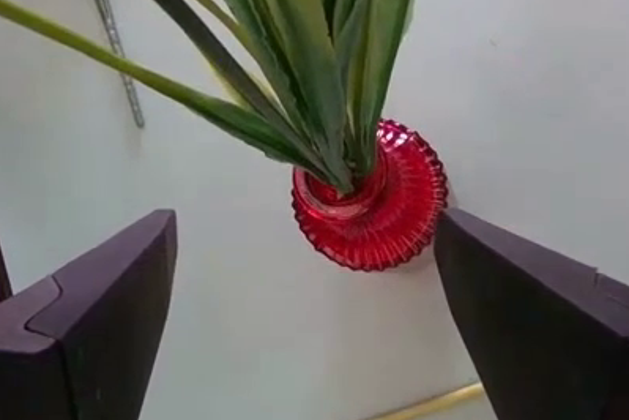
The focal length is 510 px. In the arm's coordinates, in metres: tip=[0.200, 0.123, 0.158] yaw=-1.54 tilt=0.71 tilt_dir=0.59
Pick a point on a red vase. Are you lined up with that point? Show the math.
Red vase: pixel (369, 226)
Going straight down, the gripper lands at: (389, 246)
Gap right in the picture ≈ -0.005 m
Gap up in the picture ≈ 0.006 m
Picture right, in the arm's axes = (cos(yaw), sin(yaw)) = (cos(-1.54), sin(-1.54)) = (0.031, -1.000)
Picture up, in the arm's axes = (-sin(yaw), cos(yaw)) = (1.000, 0.031)
Move = gap right · picture right + gap up · picture up = -0.005 · (0.031, -1.000) + 0.006 · (1.000, 0.031) = (0.006, 0.005) m
Goal = tip + move = (0.200, 0.123) + (0.006, 0.005) = (0.206, 0.128) m
Length of the move = √(0.006² + 0.005²) = 0.008 m
Lined up (within 0.02 m)? 0.008 < 0.02, so yes
